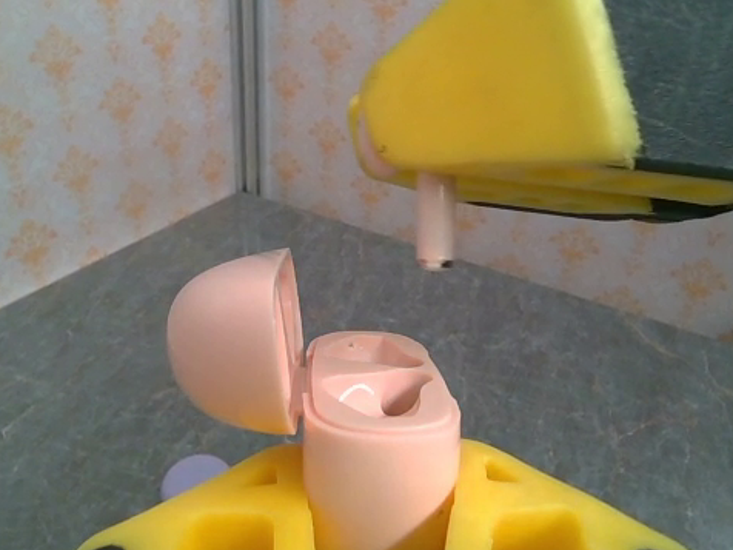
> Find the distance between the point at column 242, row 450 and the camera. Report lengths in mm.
468 mm
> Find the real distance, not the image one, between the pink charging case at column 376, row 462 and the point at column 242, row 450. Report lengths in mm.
426 mm
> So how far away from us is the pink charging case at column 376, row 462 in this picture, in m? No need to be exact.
0.07 m
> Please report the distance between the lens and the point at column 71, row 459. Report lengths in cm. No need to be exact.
45 cm
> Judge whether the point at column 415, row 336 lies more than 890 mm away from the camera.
no
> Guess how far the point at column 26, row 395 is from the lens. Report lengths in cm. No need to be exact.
50 cm
